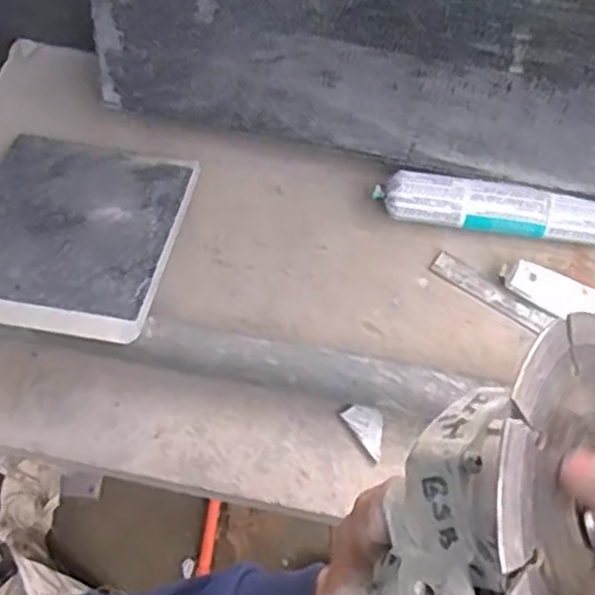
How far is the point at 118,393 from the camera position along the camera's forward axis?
0.700 meters

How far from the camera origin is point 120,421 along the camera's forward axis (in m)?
0.692

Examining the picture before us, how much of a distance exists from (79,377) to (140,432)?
3.30 inches

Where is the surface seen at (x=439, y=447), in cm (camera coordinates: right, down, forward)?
(4.2, 4.4, 21.3)

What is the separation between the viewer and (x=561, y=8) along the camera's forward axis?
60.7 centimetres

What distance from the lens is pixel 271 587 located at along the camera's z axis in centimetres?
33.1

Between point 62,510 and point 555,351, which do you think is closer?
point 555,351

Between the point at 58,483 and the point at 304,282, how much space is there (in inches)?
33.96

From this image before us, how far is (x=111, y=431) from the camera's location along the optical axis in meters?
0.687

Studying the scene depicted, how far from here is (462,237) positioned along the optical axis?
0.745 meters

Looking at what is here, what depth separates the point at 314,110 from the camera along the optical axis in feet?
2.366

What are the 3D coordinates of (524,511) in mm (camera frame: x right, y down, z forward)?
(56, 53, 178)

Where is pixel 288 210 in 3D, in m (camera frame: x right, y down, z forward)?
(-0.009, -0.092, 0.761)

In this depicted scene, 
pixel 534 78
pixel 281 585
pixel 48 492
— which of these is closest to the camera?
pixel 281 585

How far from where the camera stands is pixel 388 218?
0.756 metres

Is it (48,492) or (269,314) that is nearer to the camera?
(269,314)

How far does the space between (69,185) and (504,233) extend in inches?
17.69

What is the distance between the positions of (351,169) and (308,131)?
0.209 ft

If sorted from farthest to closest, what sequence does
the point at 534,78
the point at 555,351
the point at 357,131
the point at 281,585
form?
the point at 357,131
the point at 534,78
the point at 281,585
the point at 555,351

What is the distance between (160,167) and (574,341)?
617mm

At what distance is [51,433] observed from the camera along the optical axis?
27.18 inches

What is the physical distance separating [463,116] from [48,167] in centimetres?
42.7
